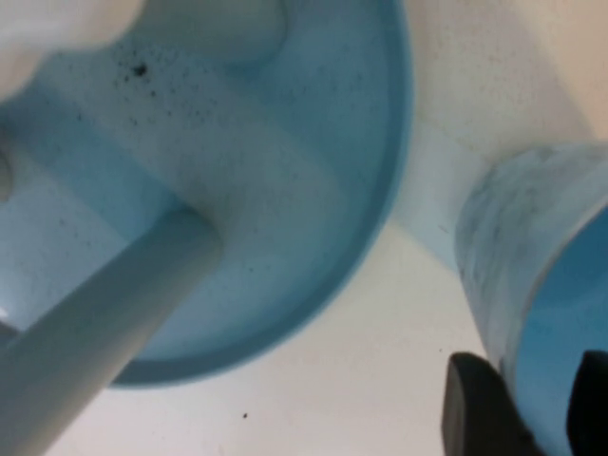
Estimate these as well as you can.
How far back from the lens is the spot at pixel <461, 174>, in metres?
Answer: approx. 0.188 metres
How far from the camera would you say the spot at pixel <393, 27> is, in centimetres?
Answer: approx. 17.3 centimetres
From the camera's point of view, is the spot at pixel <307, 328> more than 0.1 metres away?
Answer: yes
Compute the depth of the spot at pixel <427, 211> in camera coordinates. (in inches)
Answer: approx. 7.6 inches
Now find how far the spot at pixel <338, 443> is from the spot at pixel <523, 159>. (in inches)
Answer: approx. 4.8 inches
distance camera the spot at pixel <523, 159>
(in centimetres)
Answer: approx. 17.5 centimetres
